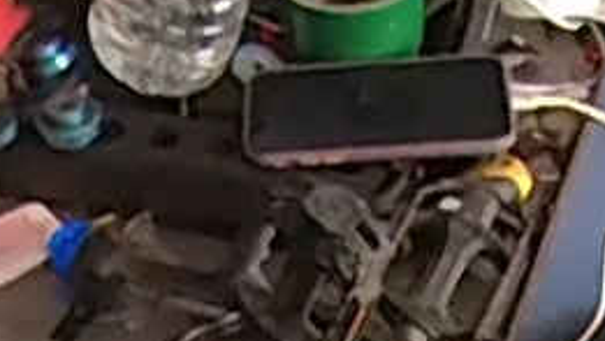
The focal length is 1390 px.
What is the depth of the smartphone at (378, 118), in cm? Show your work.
Edge pixels: (241, 120), (512, 102)
Physical size across the view ≈ 15.5 cm
Apparent size = √((512 - 241)² + (120 - 102)²) = 272 px
Depth = focal length × physical size / apparent size = 1390 × 15.5 / 272 = 79.2 cm
